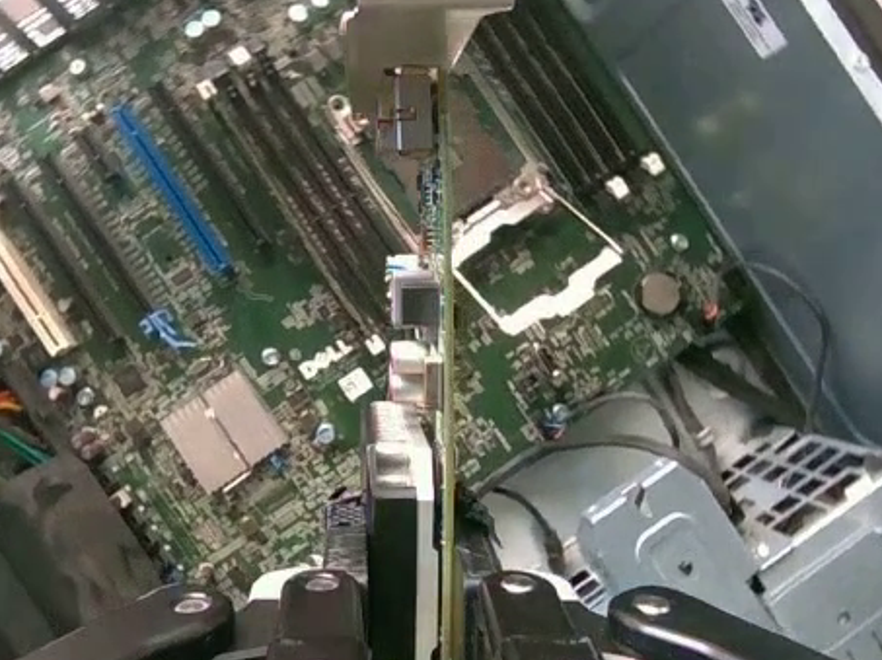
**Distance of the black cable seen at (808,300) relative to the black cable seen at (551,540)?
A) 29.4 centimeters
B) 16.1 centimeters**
B)

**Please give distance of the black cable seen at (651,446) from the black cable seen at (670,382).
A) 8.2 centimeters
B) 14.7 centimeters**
A)

